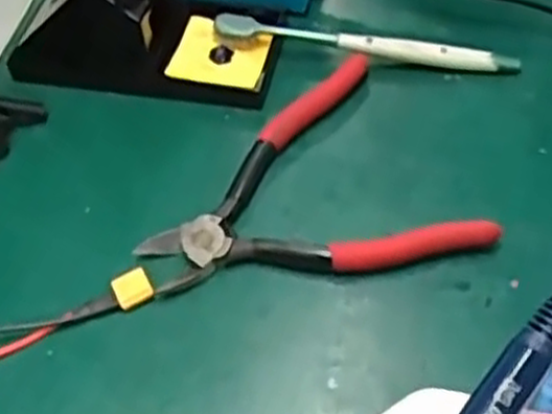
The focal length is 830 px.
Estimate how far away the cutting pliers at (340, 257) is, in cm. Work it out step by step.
Edges: (134, 254), (369, 67)
Physical size across the view ≈ 16.5 cm
Size in the image = √((369 - 134)² + (254 - 67)²) = 300 px
Depth = focal length · physical size / size in the image = 830 · 16.5 / 300 = 45.6 cm
